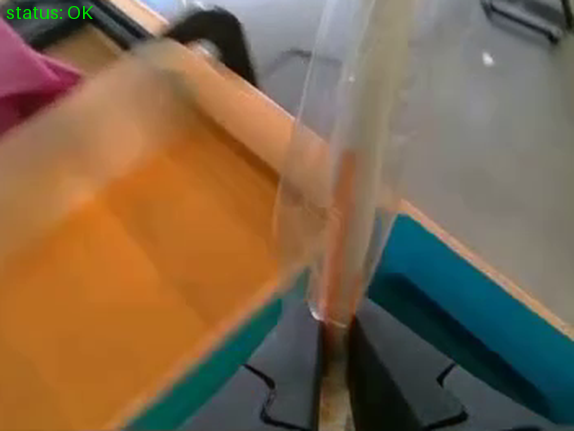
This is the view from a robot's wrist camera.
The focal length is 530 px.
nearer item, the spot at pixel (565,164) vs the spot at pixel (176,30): The spot at pixel (176,30).
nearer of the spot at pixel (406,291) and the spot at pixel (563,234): The spot at pixel (406,291).
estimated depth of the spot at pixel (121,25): 43 cm.
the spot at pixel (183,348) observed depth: 29 cm.
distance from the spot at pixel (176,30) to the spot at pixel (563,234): 108 cm.
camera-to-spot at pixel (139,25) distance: 43 cm.
